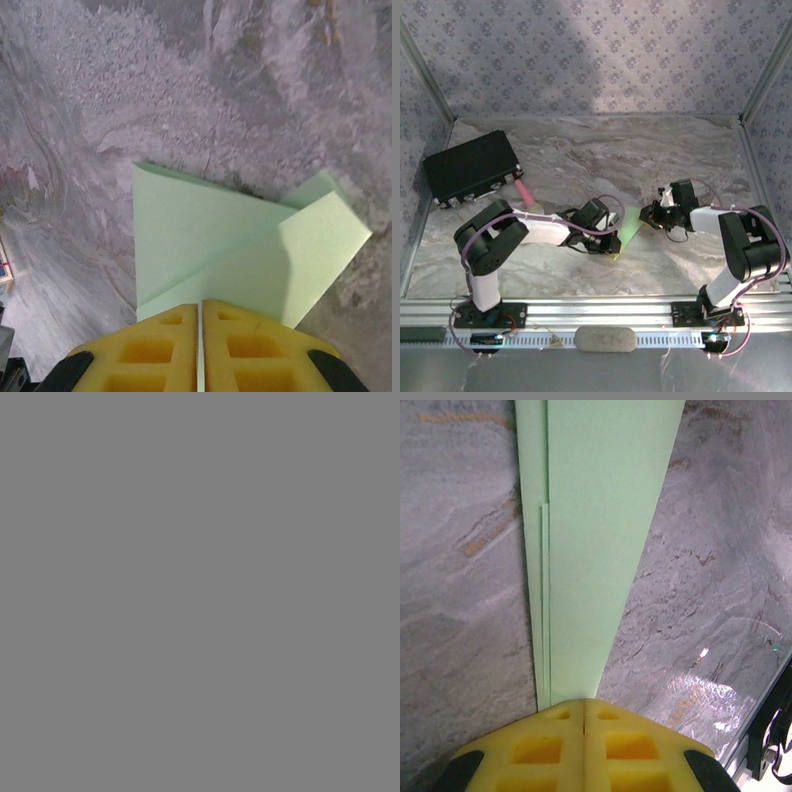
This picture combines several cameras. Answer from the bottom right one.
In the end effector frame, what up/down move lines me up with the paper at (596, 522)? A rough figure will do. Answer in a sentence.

In the eye-in-hand camera, the up/down gap between the gripper's aim and the paper at (596, 522) is 5 cm up.

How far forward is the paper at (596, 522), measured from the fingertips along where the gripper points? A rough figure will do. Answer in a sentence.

Moving straight along its axis, the tool tip reaches the level of the paper at (596, 522) after 1 cm.

